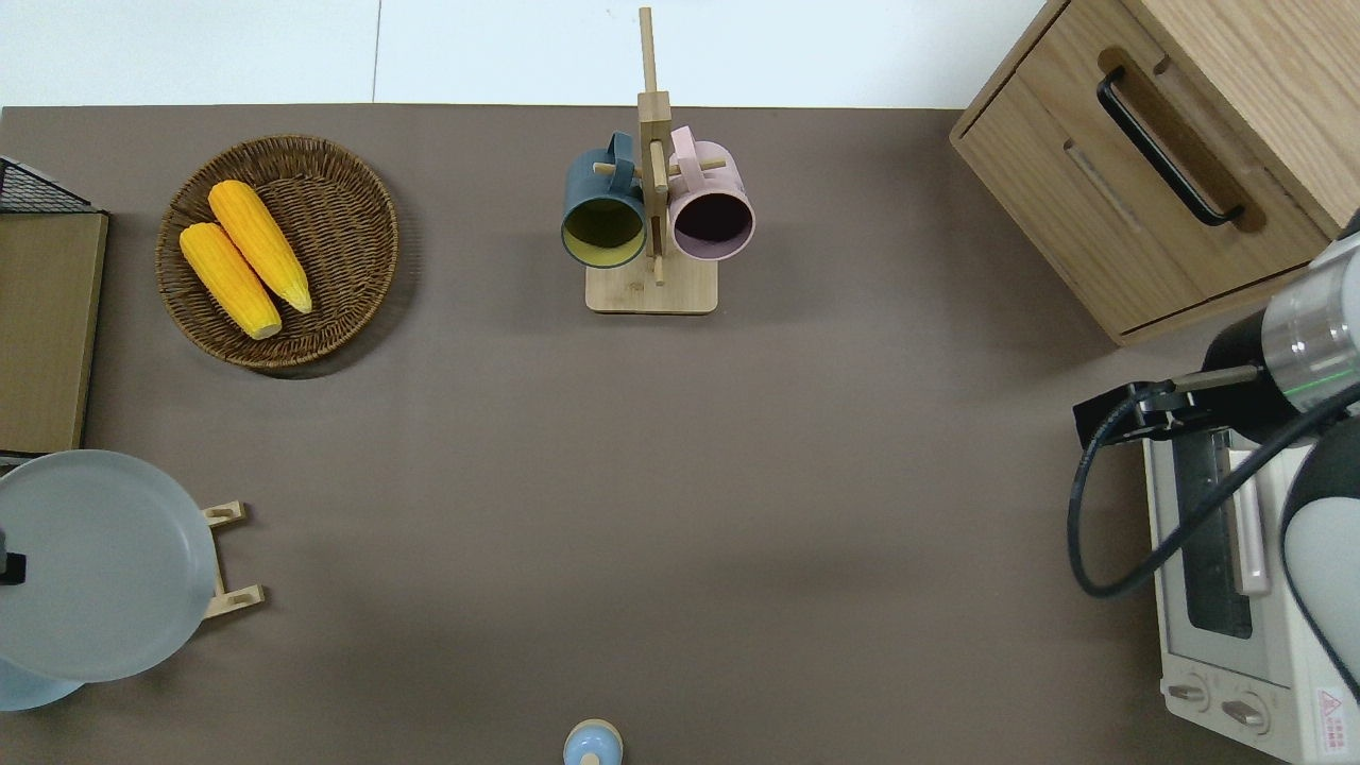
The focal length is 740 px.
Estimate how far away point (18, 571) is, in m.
0.532
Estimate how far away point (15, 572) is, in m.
0.529
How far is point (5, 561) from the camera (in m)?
0.523
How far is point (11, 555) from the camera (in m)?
0.528
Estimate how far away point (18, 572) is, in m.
0.532
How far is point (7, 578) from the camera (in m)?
0.529
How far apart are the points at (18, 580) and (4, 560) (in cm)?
2.4
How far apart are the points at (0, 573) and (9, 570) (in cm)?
0.5
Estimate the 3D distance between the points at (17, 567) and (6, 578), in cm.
1.0
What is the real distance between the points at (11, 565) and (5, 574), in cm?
0.8
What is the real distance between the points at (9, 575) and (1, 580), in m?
0.005
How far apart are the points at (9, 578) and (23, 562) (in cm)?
1.3
